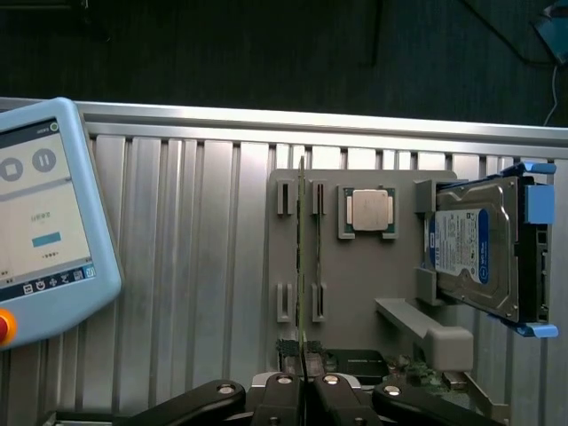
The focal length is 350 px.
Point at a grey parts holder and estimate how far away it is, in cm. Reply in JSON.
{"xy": [373, 293], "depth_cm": 37.9}
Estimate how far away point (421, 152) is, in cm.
39.3
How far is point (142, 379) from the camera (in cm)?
37.8
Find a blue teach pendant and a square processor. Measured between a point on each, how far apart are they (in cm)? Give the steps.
Blue teach pendant: pixel (44, 222), depth ~ 34.5 cm
Square processor: pixel (370, 210), depth ~ 36.7 cm
Offset across the image ~ 32.9 cm
Depth offset = 36.7 - 34.5 = 2.2 cm
Total distance = sqrt(offset across the image**2 + depth offset**2) = sqrt(32.9**2 + 2.2**2) = 33.0 cm
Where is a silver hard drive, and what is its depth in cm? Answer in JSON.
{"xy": [475, 253], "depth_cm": 28.0}
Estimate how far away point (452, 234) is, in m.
0.316
